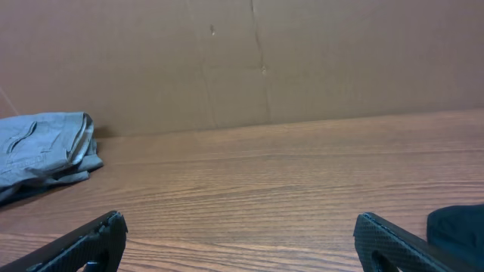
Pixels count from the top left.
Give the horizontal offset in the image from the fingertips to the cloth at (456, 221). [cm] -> Measured left/right from the fingertips, the cloth at (456, 221) sits 24.7 cm to the right.
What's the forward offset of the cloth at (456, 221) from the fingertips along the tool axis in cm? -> For the fingertips to be even with the cloth at (456, 221), the arm must advance 14.2 cm.
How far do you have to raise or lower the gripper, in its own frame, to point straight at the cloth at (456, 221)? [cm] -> In the gripper's own frame, the vertical correction needed to align with the cloth at (456, 221) is 13.5 cm down.
